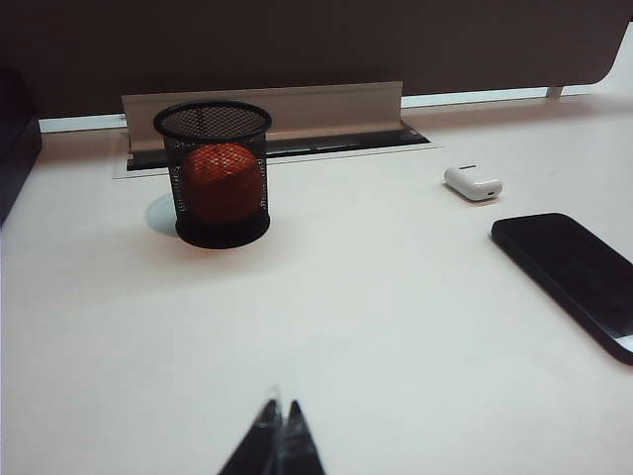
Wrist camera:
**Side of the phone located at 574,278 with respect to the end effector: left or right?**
right

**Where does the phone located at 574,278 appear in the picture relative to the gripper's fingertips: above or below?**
Above

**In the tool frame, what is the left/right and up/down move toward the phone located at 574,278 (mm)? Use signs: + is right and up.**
194, -111

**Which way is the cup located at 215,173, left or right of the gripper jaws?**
left

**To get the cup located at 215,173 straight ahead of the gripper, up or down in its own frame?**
down

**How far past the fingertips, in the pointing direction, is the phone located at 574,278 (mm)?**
218

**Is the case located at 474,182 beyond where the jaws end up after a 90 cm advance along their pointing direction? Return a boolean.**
False

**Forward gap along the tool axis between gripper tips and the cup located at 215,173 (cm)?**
26.2

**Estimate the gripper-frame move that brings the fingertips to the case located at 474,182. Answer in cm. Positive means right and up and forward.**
15.6, -9.0, 36.0

